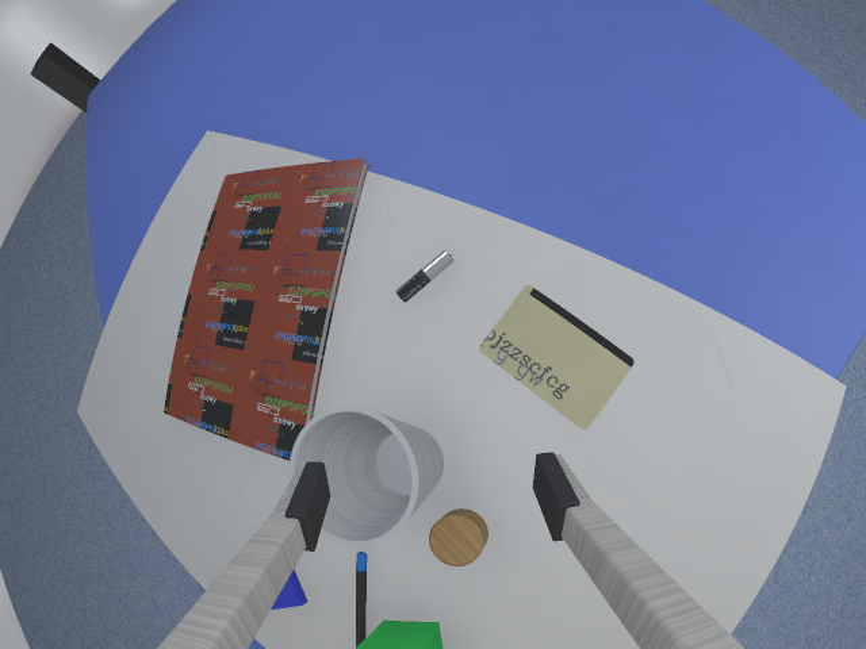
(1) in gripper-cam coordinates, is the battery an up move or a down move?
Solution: Needs to go up.
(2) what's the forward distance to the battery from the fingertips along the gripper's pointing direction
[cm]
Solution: Roughly 16.4 centimeters ahead of the tips.
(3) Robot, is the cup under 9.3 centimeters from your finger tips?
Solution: no
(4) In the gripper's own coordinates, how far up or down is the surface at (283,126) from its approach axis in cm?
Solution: 18.0 centimeters up relative to the gripper axis.
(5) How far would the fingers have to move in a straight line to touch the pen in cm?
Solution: Around 18.4 centimeters to the pen.
